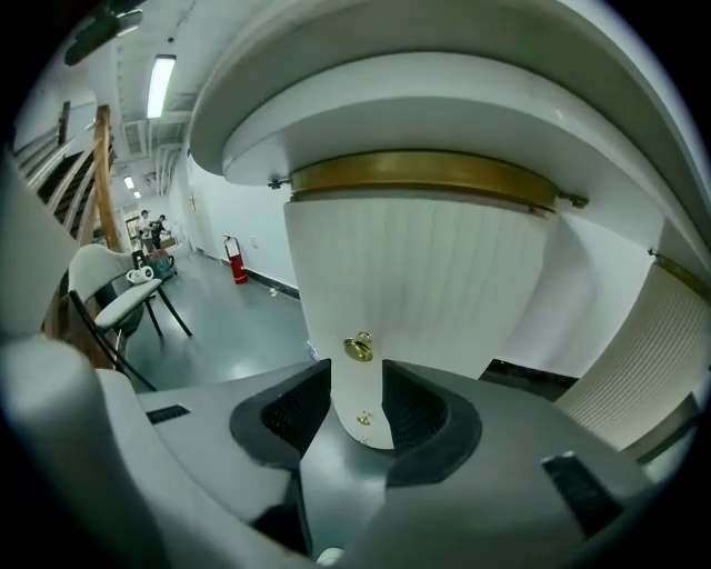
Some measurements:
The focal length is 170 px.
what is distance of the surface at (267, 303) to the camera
Roughly 118.8 cm.
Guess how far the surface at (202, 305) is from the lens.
Roughly 117.1 cm.
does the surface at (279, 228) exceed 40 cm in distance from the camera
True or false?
true
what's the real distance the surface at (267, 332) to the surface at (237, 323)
roughly 27.3 cm
